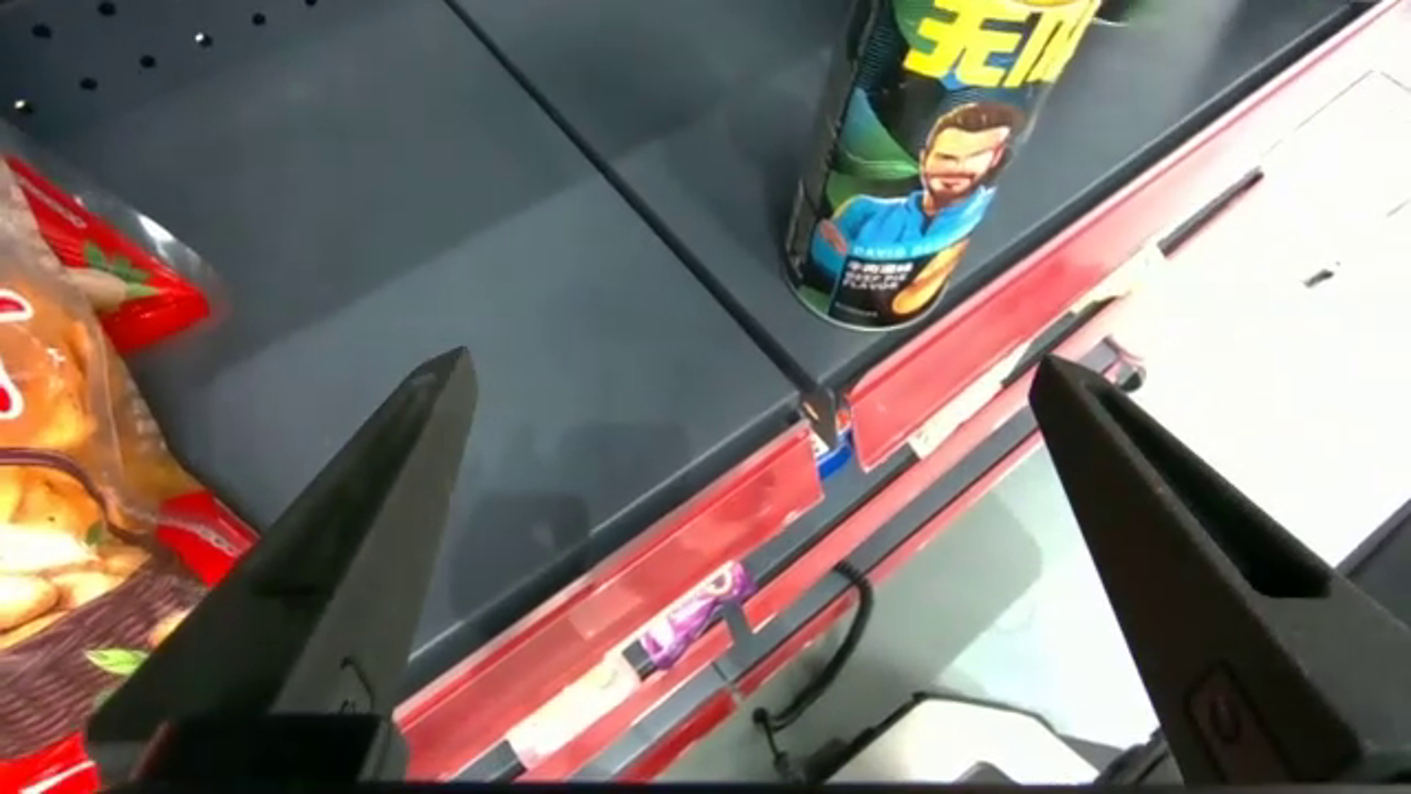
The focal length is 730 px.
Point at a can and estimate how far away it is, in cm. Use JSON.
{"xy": [949, 65], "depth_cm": 17.9}
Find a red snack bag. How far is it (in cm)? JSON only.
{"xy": [148, 285], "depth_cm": 26.2}
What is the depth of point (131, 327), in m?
0.261
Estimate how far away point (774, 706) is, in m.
1.035
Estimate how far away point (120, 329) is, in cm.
25.9
